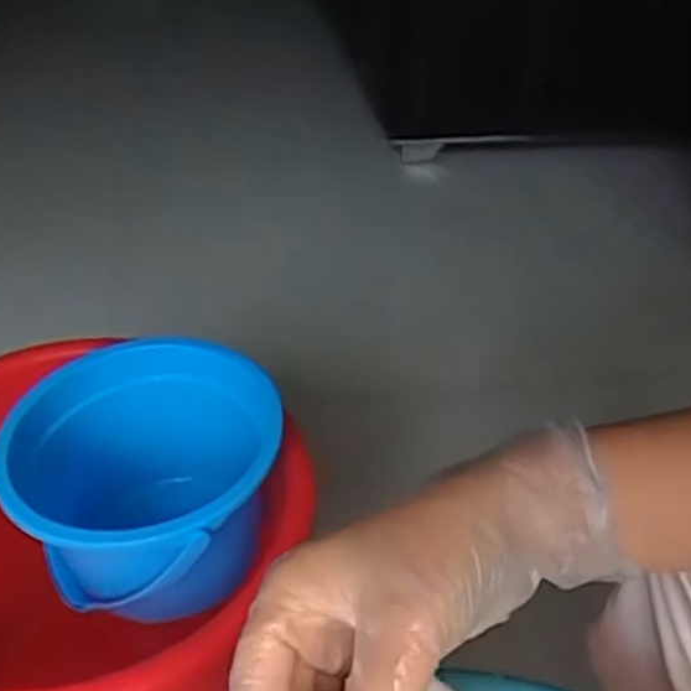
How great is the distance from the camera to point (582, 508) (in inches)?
11.28

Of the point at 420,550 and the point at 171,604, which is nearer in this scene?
the point at 420,550

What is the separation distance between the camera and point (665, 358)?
55.69 inches

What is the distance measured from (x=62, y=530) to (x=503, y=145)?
165.2cm

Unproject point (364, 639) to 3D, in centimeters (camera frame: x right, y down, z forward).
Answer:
(0.6, 9.1, 26.2)

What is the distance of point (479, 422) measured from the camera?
1.241 metres

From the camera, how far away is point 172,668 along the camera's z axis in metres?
0.510

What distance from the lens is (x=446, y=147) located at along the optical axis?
196.1 cm

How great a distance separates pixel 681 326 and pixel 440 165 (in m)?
0.787

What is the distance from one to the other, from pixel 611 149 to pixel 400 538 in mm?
2081

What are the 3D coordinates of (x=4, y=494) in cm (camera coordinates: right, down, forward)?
(-23.6, 10.3, 58.0)

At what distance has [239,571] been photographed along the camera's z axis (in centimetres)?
65.1

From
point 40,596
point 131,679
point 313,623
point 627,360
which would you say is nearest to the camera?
point 313,623

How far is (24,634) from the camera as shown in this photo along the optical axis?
2.391ft

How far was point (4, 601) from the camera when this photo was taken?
28.23 inches

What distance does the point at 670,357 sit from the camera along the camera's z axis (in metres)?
1.416

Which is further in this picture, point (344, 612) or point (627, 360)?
point (627, 360)

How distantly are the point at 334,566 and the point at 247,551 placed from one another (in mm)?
380

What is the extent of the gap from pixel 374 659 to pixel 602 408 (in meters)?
1.087

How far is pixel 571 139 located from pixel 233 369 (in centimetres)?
160.1

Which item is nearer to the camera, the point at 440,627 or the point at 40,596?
the point at 440,627

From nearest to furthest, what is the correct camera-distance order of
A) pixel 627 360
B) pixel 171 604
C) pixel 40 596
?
pixel 171 604 → pixel 40 596 → pixel 627 360

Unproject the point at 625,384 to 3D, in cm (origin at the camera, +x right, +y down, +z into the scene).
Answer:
(42.2, 5.9, 127.1)
